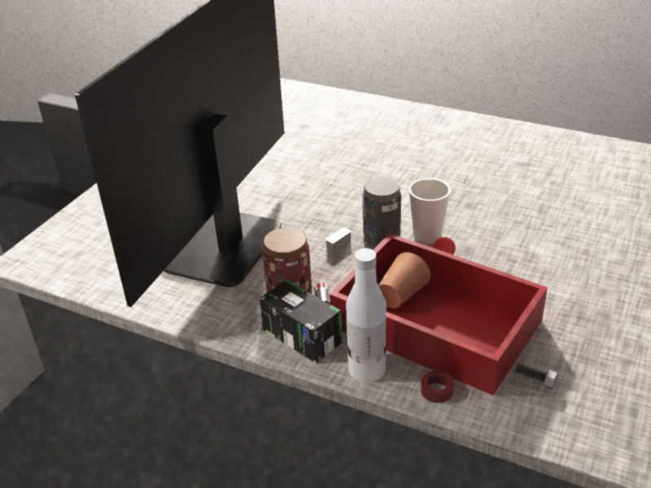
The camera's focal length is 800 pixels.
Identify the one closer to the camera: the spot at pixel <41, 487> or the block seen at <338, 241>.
The block seen at <338, 241>

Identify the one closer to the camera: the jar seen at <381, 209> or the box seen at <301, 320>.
The box

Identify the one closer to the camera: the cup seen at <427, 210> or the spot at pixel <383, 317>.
The spot at pixel <383, 317>

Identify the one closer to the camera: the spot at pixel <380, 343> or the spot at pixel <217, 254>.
The spot at pixel <380, 343>

